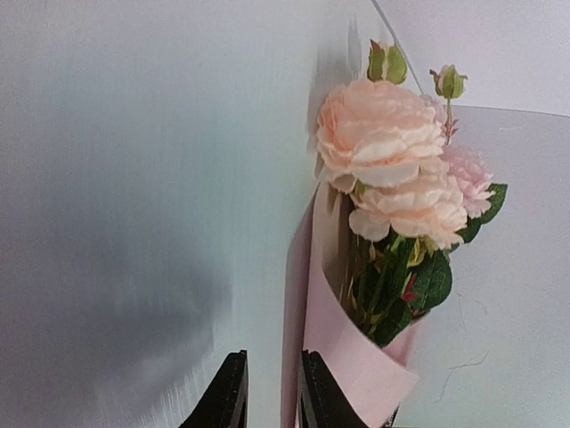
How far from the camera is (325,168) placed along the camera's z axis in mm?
156

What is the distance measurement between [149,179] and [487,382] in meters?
0.884

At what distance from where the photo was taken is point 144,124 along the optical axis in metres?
0.071

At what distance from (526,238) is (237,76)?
731mm

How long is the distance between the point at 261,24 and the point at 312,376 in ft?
0.395

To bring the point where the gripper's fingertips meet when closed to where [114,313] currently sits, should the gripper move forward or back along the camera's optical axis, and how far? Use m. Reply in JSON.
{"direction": "back", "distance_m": 0.026}

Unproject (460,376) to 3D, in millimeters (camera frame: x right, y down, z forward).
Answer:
(475, 437, 607)

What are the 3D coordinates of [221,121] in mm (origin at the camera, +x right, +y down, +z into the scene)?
(-18, -28, 93)

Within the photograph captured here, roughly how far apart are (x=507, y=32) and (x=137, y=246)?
441 millimetres

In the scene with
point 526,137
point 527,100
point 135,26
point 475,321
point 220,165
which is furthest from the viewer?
point 475,321

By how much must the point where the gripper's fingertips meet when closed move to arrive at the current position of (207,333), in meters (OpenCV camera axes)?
(-0.025, -0.009, 0.004)

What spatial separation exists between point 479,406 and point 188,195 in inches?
36.14

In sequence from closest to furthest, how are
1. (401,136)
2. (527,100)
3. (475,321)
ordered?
(401,136)
(527,100)
(475,321)

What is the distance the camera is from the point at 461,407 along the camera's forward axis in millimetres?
596

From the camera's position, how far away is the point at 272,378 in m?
0.140

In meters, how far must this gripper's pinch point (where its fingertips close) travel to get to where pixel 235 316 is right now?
0.026

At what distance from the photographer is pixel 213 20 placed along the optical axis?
0.271ft

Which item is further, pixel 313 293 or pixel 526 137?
pixel 526 137

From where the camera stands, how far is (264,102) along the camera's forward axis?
0.110 m

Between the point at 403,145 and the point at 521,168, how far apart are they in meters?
0.637

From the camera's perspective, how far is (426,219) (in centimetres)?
14.3

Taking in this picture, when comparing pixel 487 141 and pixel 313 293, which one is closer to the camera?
pixel 313 293

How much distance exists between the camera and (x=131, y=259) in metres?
0.072

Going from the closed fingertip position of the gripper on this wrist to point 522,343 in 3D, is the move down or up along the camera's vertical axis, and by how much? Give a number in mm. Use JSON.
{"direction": "down", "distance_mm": 277}

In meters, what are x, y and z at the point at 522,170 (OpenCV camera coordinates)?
(0.553, -0.085, 0.527)

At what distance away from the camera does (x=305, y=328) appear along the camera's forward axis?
16.0 cm

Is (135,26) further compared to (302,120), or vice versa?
(302,120)
